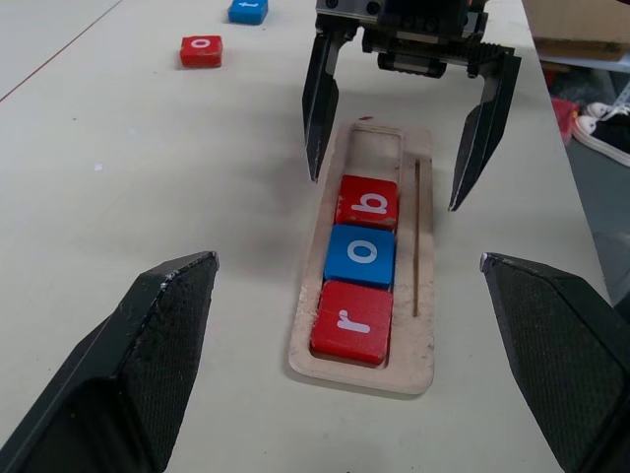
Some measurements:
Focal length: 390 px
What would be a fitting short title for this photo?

Robot grippers and letter tiles

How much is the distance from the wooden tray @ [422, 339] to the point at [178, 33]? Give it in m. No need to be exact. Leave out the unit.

0.33

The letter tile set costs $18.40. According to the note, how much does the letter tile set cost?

$18.40

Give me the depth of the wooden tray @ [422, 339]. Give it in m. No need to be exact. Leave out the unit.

0.15

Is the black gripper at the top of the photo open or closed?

It is open, with its two fingers spread apart.

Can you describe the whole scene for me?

A pale tabletop holds a narrow wooden tray with lettered red and blue tiles in it, and two more tiles lie loose farther back. A black two-fingered gripper hangs over the far end of the tray, while dark gripper fingers frame the near corners of the view. Past the table's right edge, part of the floor and a shoe can be seen.

